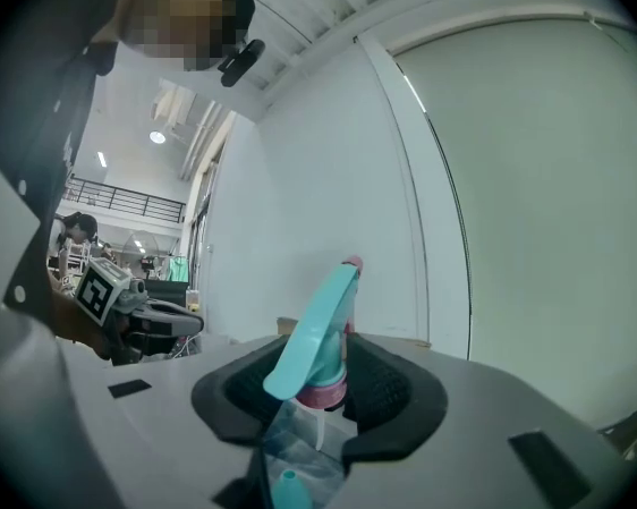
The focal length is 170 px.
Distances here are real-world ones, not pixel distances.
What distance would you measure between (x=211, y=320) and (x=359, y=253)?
1.74m

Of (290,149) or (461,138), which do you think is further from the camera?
(290,149)

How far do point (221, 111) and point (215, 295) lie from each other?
14.136 feet

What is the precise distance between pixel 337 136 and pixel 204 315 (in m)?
2.19

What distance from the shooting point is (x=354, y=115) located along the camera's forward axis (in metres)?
0.65

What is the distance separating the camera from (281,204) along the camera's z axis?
3.016 ft

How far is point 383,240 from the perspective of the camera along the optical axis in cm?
51.6

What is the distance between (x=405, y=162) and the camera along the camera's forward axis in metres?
0.48

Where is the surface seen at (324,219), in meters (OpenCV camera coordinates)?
(0.025, -0.145, 0.694)

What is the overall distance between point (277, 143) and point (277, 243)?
766 mm

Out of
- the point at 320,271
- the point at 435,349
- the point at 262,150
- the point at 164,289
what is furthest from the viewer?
the point at 262,150

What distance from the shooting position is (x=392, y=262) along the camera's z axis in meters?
0.49

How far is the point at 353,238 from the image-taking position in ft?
1.94

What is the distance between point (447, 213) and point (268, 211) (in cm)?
92.0

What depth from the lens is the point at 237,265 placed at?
4.008 feet

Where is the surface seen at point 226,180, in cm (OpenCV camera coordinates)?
(-112.9, -89.1, 184.6)

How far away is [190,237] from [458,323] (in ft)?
19.67

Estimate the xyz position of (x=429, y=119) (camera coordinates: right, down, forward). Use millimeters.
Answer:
(382, -466, 433)

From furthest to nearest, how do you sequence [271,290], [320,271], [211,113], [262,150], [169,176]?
[169,176]
[211,113]
[262,150]
[271,290]
[320,271]

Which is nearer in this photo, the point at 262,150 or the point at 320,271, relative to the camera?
the point at 320,271

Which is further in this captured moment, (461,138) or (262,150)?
(262,150)

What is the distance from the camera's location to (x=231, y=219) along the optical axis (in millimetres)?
1447

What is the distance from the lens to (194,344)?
98.8cm
